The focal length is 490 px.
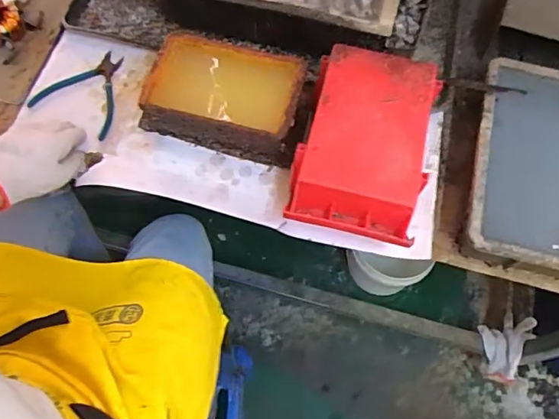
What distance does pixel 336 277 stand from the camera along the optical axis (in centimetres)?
148.2

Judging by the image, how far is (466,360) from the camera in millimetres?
1377

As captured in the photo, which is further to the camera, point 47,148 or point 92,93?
point 92,93

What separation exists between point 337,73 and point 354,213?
7.10 inches

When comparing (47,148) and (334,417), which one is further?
(334,417)

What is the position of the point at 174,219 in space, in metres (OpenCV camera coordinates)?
(-0.161, 0.015, 0.755)

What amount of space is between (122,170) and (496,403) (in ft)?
3.933

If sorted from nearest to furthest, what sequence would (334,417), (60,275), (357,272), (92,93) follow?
(60,275) < (92,93) < (334,417) < (357,272)

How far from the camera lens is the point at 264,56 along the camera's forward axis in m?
0.693

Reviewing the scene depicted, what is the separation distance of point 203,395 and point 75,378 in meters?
0.149

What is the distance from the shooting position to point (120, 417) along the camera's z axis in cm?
51.3

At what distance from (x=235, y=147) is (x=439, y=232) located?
305 mm

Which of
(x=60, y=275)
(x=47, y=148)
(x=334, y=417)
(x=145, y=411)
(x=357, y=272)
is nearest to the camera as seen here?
(x=145, y=411)

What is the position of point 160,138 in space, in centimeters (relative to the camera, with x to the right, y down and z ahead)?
(-17.0, -10.1, 70.2)

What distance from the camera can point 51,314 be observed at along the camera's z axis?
22.66 inches

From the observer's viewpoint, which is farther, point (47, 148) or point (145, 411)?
point (47, 148)

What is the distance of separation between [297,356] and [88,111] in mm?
909

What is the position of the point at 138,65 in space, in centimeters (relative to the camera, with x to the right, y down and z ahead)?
(-21.5, -22.1, 75.3)

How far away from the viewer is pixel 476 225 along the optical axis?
0.596 meters

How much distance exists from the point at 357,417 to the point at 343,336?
213mm

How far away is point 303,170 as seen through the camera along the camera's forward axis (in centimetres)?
56.0

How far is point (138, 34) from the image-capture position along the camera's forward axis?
2.523 ft

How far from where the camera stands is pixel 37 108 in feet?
2.346
